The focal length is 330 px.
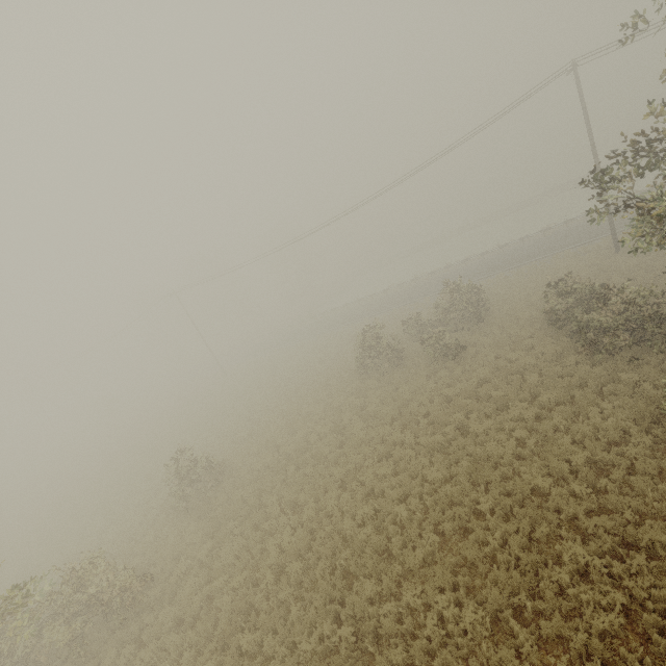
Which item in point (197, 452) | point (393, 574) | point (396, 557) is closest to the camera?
point (393, 574)

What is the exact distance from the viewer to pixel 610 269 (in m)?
20.7

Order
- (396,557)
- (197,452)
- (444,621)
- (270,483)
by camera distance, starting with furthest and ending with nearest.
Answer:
(197,452) > (270,483) > (396,557) > (444,621)

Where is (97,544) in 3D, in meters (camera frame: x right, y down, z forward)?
(-13.15, 11.81, 18.58)

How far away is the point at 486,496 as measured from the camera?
10.2 m

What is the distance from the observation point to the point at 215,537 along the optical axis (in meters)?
14.6

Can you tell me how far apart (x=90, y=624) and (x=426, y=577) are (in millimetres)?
11565

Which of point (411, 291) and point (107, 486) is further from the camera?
point (411, 291)

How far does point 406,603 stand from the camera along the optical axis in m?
8.77

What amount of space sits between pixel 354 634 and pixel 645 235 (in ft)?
40.7

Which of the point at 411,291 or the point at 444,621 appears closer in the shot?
the point at 444,621

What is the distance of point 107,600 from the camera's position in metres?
11.8

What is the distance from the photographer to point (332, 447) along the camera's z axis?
53.8 feet

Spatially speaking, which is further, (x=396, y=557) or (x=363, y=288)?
(x=363, y=288)

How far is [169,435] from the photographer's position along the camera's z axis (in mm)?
29141

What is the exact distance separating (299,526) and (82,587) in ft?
26.7

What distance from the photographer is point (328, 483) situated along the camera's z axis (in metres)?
14.1

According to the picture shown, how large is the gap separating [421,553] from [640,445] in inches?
274

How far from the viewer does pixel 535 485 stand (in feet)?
33.0

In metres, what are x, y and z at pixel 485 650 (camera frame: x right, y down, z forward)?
(3.25, 6.78, 7.11)
